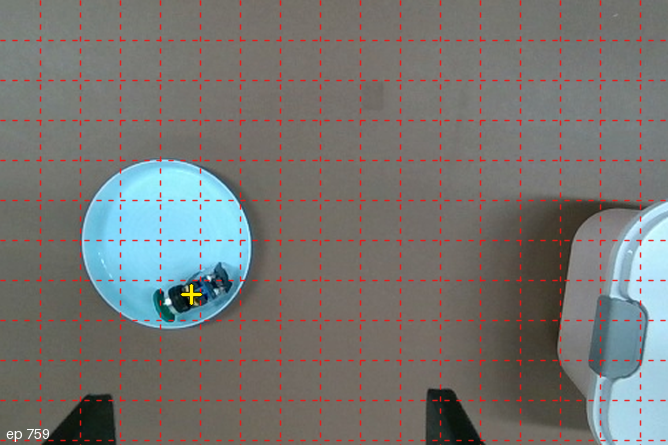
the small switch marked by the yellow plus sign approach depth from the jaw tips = 385 millimeters.
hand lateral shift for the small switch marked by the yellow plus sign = Left 111 millimeters.
